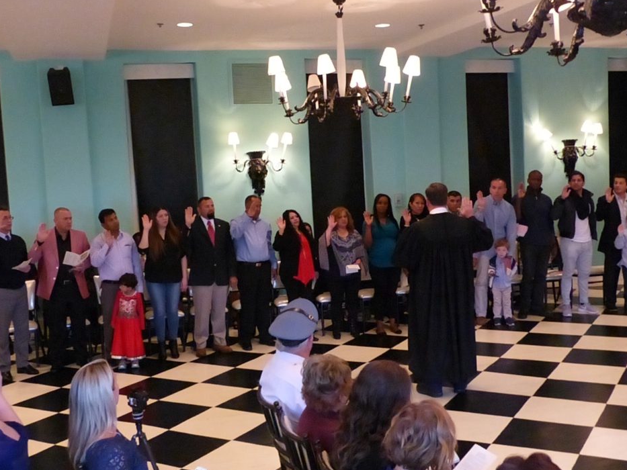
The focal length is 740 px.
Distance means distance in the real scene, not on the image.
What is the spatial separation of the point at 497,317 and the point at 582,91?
403 centimetres

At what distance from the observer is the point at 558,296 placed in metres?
8.72

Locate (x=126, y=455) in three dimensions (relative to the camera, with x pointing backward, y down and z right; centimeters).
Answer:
(-233, 70, -59)

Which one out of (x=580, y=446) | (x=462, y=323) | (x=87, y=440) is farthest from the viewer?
(x=462, y=323)

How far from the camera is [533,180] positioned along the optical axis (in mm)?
7675

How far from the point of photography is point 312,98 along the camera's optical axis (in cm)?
590

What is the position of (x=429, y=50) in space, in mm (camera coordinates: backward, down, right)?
(-8655, -2159, 1352)

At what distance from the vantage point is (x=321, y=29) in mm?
7683

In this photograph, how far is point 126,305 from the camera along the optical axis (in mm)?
6347

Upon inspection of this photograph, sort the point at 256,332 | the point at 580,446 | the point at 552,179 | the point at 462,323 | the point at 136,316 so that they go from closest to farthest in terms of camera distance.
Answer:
the point at 580,446 < the point at 462,323 < the point at 136,316 < the point at 256,332 < the point at 552,179

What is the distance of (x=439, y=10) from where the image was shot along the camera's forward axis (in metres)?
7.02

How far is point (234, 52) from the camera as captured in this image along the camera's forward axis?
845 cm

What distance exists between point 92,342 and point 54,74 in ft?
8.89

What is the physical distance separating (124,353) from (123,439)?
4.12 meters

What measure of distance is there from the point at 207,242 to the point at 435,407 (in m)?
4.73

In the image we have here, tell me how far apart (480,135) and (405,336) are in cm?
357

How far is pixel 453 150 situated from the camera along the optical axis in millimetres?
9349

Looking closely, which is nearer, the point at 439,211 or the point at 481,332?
the point at 439,211

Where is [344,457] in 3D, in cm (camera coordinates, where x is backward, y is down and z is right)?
(-250, 75, 10)

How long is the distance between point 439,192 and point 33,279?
425 cm

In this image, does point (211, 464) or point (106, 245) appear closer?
point (211, 464)

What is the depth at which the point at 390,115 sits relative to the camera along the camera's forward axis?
9.08 metres

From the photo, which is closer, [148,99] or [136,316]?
[136,316]
